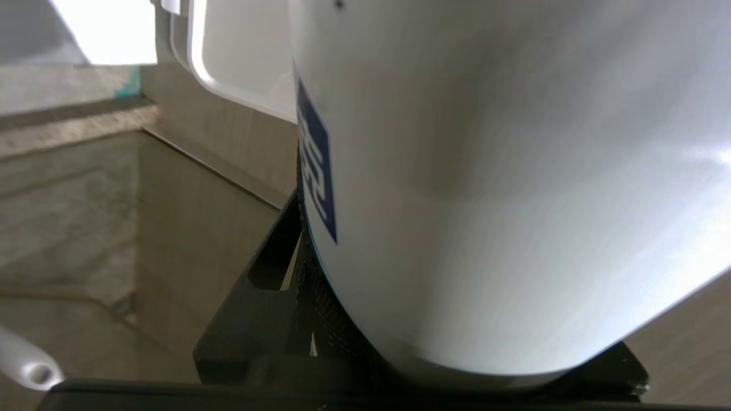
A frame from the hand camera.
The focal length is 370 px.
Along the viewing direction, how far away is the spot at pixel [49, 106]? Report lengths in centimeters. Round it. roughly 63 centimeters
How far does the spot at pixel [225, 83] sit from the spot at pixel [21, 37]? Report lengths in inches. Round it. roughly 5 inches
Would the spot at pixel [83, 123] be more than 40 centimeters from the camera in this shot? yes
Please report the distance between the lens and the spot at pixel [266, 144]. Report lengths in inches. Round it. roughly 26 inches
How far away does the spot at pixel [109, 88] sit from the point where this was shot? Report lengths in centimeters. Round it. roughly 71 centimeters
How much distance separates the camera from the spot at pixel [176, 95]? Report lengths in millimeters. roughly 693 millimeters
